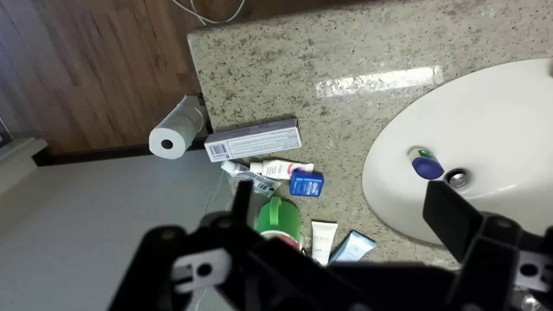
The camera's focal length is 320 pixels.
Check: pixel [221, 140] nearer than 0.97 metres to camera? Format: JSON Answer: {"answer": true}
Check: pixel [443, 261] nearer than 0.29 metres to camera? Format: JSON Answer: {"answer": false}
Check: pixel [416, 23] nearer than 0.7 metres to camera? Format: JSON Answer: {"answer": true}
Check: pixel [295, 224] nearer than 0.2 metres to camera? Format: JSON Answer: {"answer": false}
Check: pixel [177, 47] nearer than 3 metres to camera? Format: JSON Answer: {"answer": true}
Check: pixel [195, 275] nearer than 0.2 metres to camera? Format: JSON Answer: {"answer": true}
